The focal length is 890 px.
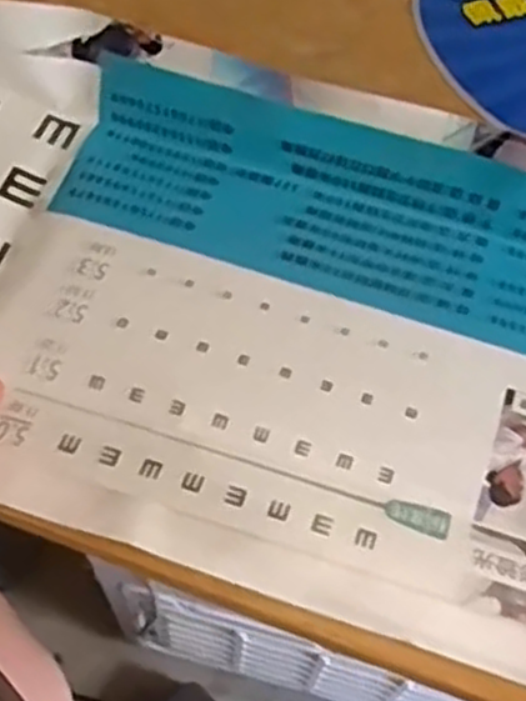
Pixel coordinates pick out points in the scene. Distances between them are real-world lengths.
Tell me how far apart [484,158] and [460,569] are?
154 millimetres

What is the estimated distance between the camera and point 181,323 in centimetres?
32.7

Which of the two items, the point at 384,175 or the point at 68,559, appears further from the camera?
the point at 68,559

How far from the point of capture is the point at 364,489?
299mm

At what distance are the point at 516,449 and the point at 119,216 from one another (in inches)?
6.81

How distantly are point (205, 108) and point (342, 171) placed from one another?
6.0 centimetres

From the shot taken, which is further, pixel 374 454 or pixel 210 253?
pixel 210 253

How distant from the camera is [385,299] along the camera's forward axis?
0.335 meters

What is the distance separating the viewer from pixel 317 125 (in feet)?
1.140

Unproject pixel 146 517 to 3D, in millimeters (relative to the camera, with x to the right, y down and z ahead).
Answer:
(-37, 54, 290)

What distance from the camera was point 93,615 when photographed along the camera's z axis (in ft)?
3.019

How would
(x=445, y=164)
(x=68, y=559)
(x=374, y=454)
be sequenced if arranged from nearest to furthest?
(x=374, y=454), (x=445, y=164), (x=68, y=559)

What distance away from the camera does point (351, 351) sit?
0.321m

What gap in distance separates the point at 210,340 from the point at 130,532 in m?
0.075

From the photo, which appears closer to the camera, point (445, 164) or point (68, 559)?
point (445, 164)

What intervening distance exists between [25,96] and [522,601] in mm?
276

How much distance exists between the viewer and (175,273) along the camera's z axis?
33.7 cm

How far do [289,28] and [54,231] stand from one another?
15.3 cm

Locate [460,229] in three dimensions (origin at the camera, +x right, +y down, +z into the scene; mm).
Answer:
(79, -48, 353)

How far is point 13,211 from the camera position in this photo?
0.354 meters

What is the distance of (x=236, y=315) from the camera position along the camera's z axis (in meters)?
0.328

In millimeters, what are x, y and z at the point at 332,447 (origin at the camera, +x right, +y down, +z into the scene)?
(24, 33, 305)

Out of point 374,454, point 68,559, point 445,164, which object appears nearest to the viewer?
point 374,454
